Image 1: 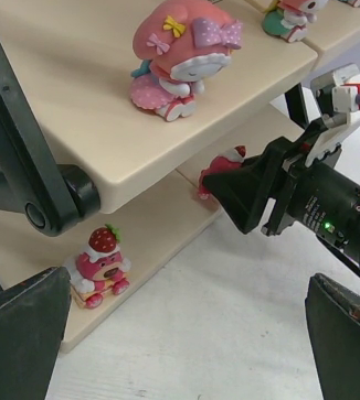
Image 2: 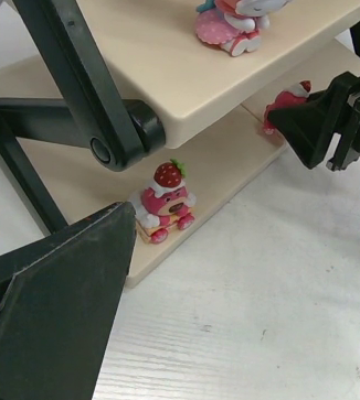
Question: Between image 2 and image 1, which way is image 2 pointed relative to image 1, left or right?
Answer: left

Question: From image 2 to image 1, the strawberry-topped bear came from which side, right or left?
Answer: right

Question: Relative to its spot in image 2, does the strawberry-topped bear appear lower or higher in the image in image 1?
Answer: lower

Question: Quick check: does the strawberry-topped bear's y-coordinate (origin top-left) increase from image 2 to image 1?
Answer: yes

